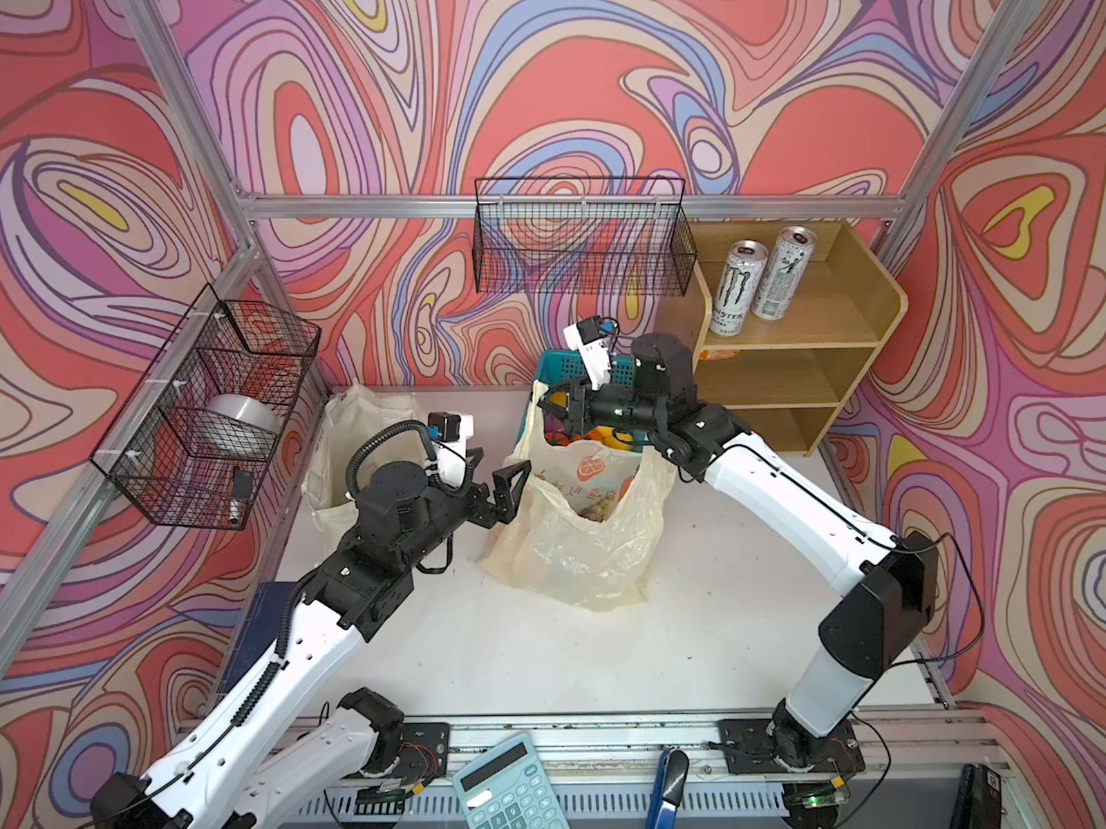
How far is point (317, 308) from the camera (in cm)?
110.4
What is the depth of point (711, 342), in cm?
86.4
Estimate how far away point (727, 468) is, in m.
0.54
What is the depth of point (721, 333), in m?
0.86
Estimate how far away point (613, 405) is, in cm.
64.8
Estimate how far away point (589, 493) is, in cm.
93.5
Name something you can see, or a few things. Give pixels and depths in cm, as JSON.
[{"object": "white Monster can", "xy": [738, 287], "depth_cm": 79.4}]
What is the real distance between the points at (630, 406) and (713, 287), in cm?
32.3
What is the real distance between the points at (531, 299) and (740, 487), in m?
0.71
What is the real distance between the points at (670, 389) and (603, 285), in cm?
58.6
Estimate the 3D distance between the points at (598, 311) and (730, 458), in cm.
67.2
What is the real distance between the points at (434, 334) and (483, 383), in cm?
17.6
